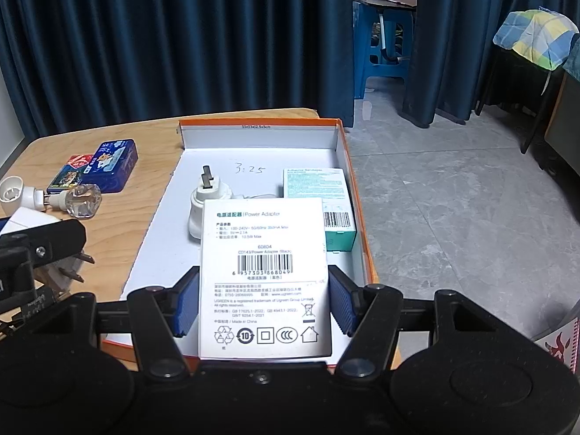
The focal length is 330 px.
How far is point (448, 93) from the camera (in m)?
1.19
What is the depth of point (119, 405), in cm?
4.2
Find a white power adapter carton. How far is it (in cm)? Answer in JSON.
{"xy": [264, 264], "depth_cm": 12.6}
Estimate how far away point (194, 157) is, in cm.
44.4
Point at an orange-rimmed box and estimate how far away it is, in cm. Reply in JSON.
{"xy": [260, 137], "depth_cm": 44.0}
